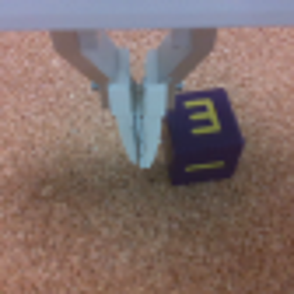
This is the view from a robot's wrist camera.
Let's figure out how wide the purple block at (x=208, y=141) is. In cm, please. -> About 3.3 centimetres.
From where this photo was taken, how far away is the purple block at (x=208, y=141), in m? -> About 0.173 metres.
